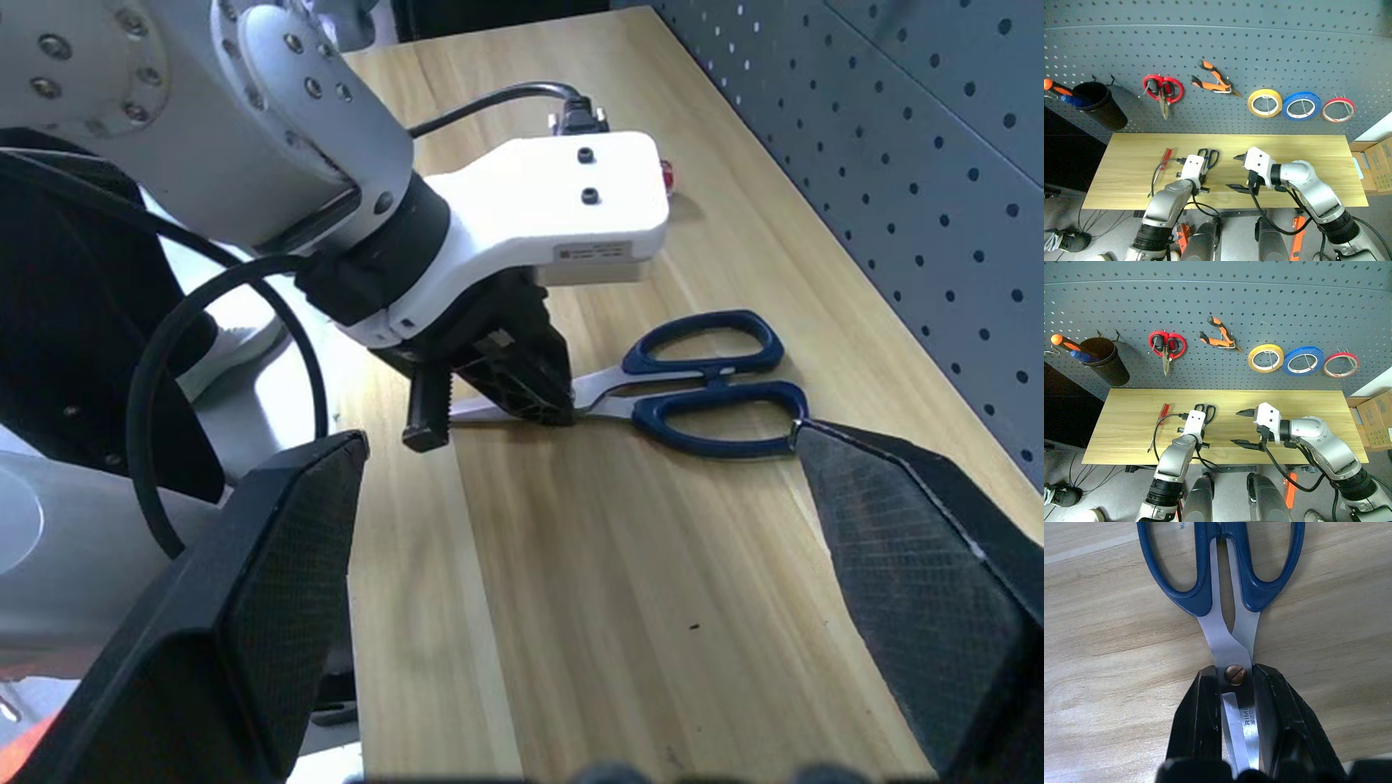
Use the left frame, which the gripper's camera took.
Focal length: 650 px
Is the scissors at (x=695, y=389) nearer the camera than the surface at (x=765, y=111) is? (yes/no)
yes

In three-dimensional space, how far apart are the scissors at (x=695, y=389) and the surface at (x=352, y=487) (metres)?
roughly 0.238 m

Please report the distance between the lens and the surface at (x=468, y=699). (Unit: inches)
About 9.4 in from the camera.

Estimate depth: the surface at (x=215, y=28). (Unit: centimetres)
14.5 cm from the camera.

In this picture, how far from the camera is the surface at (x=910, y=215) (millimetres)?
The depth is 317 mm.

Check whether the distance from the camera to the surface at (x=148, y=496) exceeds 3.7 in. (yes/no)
yes

